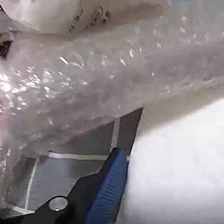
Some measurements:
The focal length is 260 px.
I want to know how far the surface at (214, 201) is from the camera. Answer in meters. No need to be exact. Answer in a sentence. The surface at (214, 201) has a depth from the camera of 0.10 meters.
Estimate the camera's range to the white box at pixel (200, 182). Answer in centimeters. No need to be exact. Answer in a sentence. The white box at pixel (200, 182) has a depth from the camera of 11 centimeters.
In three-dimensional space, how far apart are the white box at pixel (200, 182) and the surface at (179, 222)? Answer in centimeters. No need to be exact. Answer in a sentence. From the white box at pixel (200, 182) to the surface at (179, 222) it is 2 centimeters.
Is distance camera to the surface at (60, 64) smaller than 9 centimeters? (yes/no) no
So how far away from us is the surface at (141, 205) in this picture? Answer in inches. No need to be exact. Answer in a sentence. The distance from the camera to the surface at (141, 205) is 4 inches.
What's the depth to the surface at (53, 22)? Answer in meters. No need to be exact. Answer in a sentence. The z-distance from the camera to the surface at (53, 22) is 0.10 meters.
